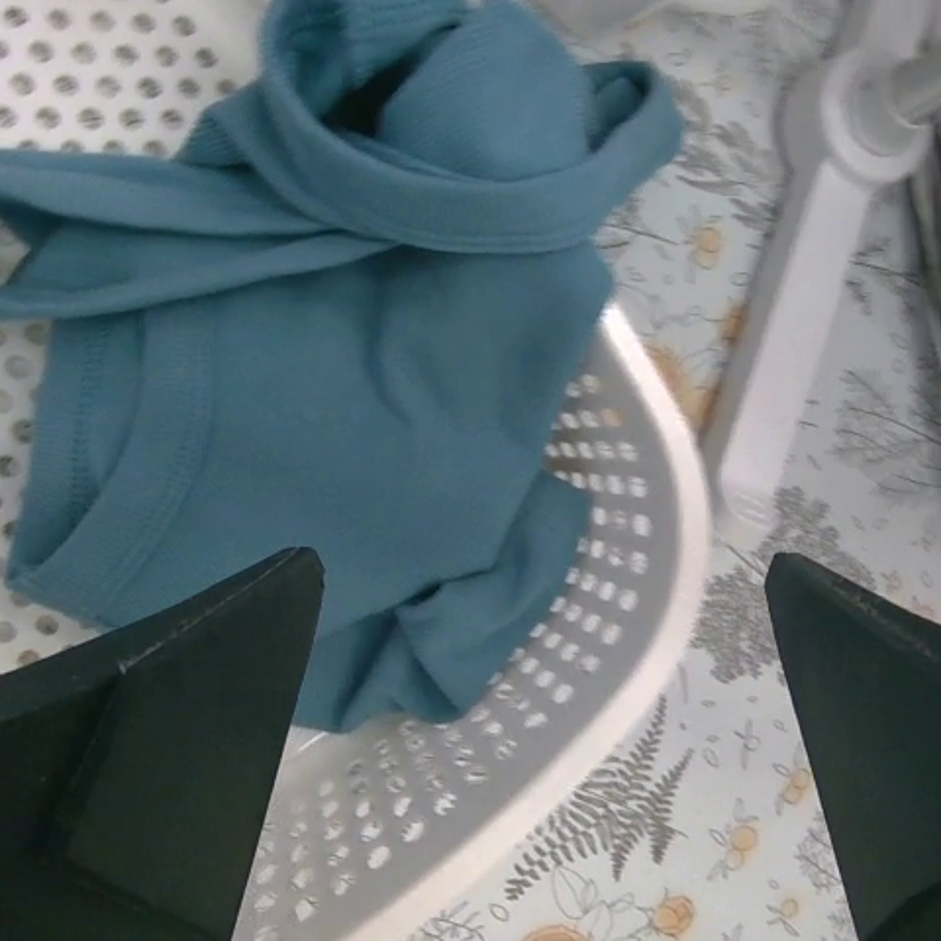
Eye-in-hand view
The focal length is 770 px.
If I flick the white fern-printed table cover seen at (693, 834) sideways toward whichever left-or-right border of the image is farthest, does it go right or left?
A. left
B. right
A
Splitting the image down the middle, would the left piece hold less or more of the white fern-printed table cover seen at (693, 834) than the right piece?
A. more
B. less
B
